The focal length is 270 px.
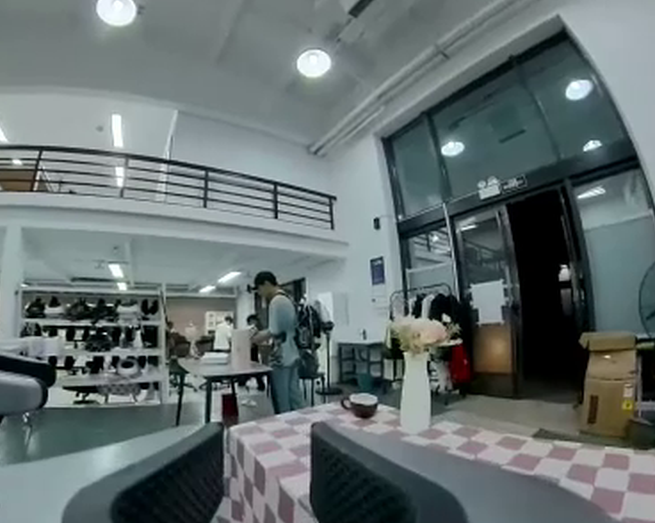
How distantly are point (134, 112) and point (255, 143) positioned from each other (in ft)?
6.950

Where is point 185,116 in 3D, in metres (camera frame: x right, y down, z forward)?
(-2.190, -2.466, 3.824)

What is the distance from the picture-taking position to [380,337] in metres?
4.070

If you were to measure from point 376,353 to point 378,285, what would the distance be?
104.3 cm

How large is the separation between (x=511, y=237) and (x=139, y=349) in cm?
499.6

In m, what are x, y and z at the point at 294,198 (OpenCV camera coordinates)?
(-0.535, -1.079, 4.562)

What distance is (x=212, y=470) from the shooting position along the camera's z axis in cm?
7.1

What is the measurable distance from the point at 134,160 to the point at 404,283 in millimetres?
4390

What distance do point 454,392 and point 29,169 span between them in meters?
6.307

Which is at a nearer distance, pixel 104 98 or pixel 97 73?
pixel 97 73

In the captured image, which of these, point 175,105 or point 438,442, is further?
point 175,105

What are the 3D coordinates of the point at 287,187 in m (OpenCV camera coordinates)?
(-0.652, -1.268, 4.552)

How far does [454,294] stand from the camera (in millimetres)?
3667

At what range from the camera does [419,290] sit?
3982 mm

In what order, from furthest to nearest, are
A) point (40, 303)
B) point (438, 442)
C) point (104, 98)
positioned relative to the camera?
point (104, 98) > point (40, 303) > point (438, 442)

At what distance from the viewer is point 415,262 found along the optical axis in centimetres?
423.6

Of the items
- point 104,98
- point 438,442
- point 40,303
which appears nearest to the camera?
point 438,442

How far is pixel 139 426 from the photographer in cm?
208.8

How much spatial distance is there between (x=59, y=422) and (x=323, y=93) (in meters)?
6.322

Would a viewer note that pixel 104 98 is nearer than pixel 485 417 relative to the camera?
No

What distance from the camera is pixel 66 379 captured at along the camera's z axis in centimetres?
223.5

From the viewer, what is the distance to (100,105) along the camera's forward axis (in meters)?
3.106

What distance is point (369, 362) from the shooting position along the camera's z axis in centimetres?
399.1
